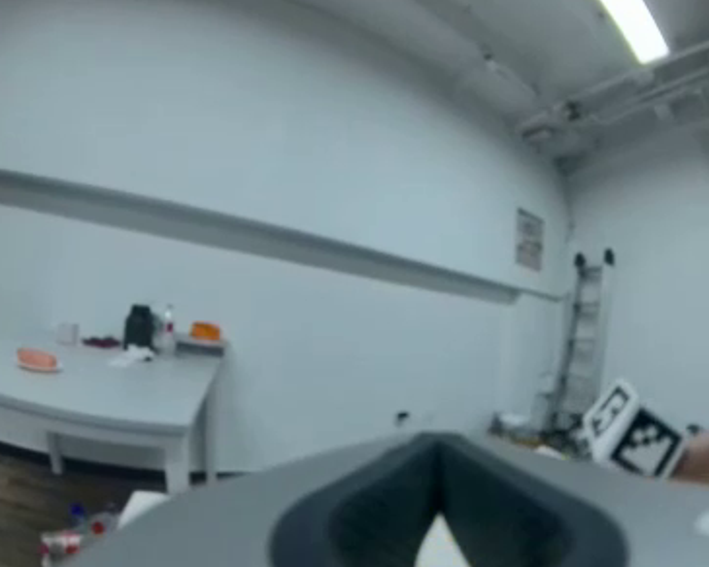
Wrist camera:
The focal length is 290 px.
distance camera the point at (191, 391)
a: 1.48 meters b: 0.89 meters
b
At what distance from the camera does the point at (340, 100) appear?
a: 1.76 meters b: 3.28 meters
a
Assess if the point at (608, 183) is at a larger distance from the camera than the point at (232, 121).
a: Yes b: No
a
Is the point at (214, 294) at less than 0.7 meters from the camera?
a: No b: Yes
a
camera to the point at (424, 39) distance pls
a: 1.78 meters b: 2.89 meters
a
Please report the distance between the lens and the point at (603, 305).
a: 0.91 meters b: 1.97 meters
b
